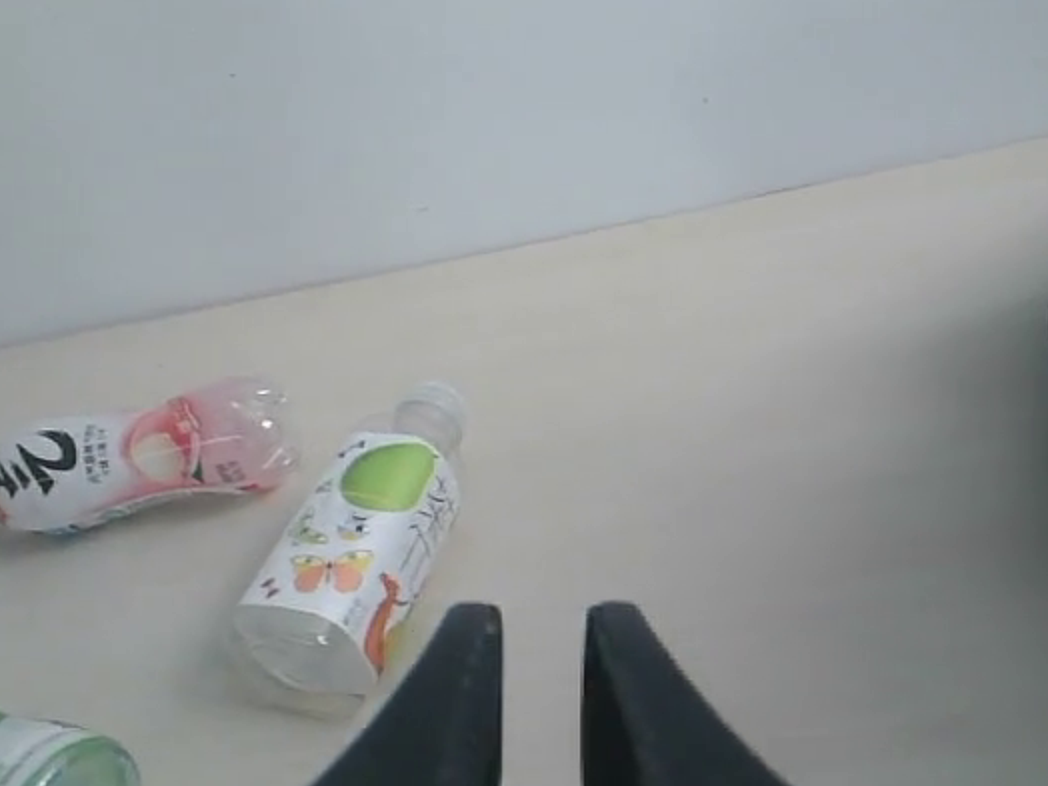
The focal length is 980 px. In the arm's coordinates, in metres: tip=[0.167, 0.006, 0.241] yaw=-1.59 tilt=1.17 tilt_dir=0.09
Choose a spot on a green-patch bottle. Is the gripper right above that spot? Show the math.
Green-patch bottle: pixel (351, 549)
Spot straight below the gripper: below the picture
Gap right in the picture ≈ -0.139 m
Gap up in the picture ≈ 0.210 m
Picture right, in the arm's axes = (cos(yaw), sin(yaw)) = (cos(-1.59), sin(-1.59)) = (-0.019, -1.000)
Picture up, in the arm's axes = (-sin(yaw), cos(yaw)) = (1.000, -0.019)
Move = gap right × picture right + gap up × picture up = -0.139 × (-0.019, -1.000) + 0.210 × (1.000, -0.019) = (0.213, 0.135) m
New position = tip + move = (0.167, 0.006) + (0.213, 0.135) = (0.380, 0.141) m
Length of the move = √(0.213² + 0.135²) = 0.252 m
Lined up (within 0.02 m)? 0.252 ≥ 0.02, so no
